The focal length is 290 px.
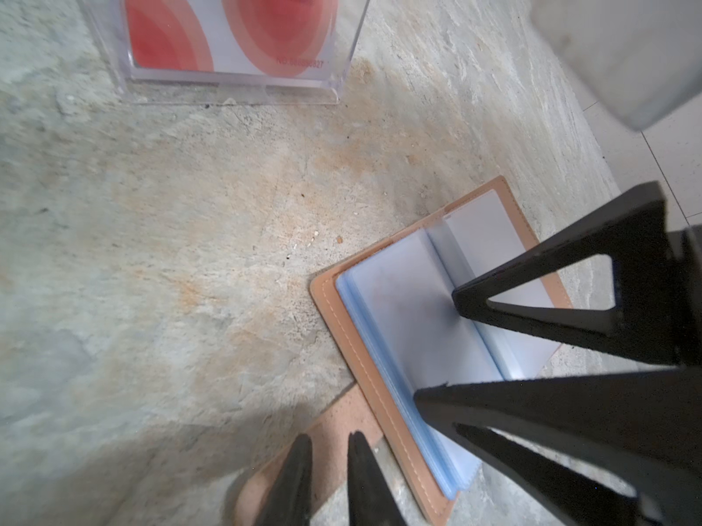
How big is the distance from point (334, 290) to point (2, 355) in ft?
0.31

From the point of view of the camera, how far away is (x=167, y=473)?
7.3 centimetres

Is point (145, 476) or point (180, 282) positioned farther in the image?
point (180, 282)

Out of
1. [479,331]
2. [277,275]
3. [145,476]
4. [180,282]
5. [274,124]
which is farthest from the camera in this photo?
[479,331]

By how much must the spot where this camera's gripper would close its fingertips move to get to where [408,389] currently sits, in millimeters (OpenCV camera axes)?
(30, -6, 26)

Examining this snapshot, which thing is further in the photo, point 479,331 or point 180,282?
point 479,331

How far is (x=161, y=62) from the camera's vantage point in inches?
4.10

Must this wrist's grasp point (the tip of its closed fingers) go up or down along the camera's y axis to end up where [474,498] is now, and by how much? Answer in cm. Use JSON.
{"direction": "down", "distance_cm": 4.2}

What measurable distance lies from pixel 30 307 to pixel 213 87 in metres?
0.10

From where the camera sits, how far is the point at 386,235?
0.494 ft

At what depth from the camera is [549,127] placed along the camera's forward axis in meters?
0.38

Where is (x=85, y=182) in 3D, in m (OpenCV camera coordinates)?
(-0.080, -0.023, 0.084)

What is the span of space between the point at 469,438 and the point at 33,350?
5.18 inches

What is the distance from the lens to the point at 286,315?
108mm

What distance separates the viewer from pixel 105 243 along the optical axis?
0.271ft

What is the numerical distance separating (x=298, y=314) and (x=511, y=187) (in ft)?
0.73

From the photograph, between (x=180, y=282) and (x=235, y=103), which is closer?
(x=180, y=282)

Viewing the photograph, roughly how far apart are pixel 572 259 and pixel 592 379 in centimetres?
7.0

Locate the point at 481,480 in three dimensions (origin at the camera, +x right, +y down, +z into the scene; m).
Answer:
(0.059, 0.094, 0.136)

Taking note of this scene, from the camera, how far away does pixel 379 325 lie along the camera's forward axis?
0.399 ft

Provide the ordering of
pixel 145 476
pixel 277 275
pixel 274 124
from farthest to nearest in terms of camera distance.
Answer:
1. pixel 274 124
2. pixel 277 275
3. pixel 145 476

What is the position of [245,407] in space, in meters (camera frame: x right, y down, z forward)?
(-0.033, 0.043, 0.089)

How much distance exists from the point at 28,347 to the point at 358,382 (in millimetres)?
96

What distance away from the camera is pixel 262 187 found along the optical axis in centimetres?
11.9

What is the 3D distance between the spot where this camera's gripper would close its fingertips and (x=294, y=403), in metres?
0.02

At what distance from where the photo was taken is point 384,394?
0.11 meters

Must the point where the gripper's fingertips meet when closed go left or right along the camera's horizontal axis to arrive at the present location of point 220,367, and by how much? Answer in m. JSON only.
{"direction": "left", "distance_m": 0.035}
